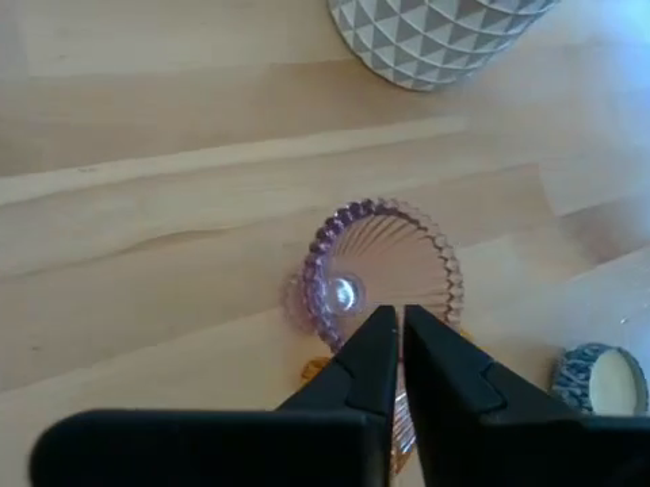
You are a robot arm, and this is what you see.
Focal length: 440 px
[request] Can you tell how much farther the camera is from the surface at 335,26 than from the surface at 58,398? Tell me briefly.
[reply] 89 mm.
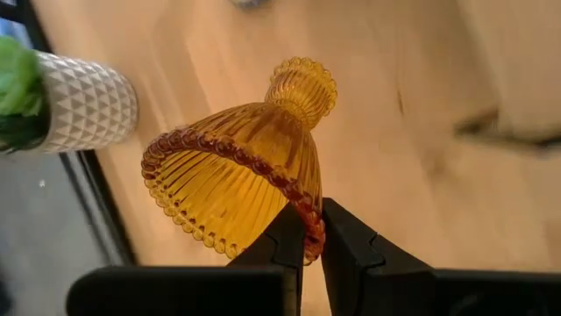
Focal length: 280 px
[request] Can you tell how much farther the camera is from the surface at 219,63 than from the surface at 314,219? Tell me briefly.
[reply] 309 mm.
